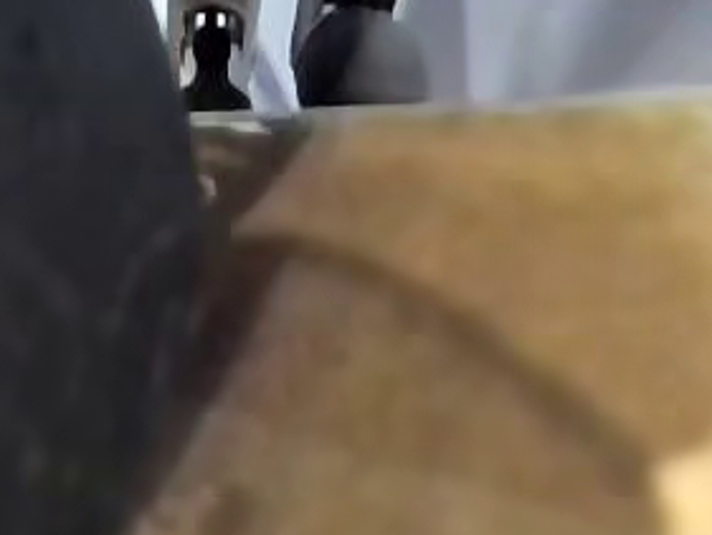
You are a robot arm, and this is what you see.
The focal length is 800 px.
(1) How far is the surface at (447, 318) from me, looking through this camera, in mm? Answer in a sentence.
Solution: From the viewpoint of this photo, the surface at (447, 318) is 96mm away.
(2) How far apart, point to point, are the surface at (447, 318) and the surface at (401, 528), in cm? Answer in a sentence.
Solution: In the real scene, the surface at (447, 318) and the surface at (401, 528) are separated by 2.3cm, point to point.
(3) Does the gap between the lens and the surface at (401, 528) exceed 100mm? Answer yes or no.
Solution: No.
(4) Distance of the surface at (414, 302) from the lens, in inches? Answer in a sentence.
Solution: The range from the camera to the surface at (414, 302) is 3.8in.
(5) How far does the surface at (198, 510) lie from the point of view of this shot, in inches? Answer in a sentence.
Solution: From where the picture was taken, the surface at (198, 510) is about 3.4in away.
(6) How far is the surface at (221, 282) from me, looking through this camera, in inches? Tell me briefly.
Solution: The camera is separated from the surface at (221, 282) by 3.7in.
